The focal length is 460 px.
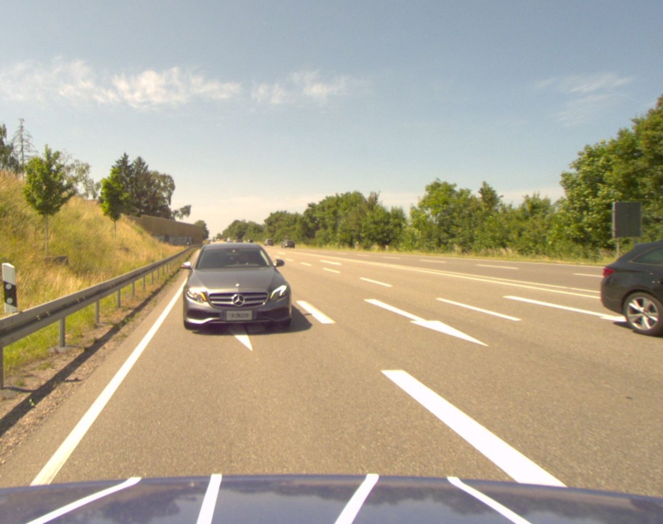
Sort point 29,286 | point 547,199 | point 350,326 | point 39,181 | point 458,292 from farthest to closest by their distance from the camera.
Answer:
point 547,199 > point 39,181 > point 29,286 > point 458,292 > point 350,326

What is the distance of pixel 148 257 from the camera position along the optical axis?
28258 millimetres

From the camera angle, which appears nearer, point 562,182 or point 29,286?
point 29,286

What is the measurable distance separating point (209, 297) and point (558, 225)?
31525 mm

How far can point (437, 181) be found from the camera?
154 feet

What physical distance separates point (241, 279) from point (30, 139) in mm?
63920

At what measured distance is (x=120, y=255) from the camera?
24661 millimetres

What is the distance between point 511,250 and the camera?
38371mm

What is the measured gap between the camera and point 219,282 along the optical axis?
804 centimetres

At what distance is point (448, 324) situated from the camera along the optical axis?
375 inches

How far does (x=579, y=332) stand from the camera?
9049mm

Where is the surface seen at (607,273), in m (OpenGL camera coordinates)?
(4.19, -0.15, -8.79)

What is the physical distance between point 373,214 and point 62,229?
143 feet

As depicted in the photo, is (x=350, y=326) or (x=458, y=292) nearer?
(x=350, y=326)

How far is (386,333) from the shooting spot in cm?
858

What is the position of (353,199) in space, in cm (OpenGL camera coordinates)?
(236, 967, -7370)

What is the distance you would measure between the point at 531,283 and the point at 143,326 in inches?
517

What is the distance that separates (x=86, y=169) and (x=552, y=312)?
69.7 m

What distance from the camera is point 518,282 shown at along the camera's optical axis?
1753 centimetres

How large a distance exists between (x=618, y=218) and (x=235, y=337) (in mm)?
21949

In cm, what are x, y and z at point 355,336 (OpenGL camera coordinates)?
(27, -125, -819)

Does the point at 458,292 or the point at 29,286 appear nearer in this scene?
the point at 458,292

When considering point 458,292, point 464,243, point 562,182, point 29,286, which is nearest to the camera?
point 458,292
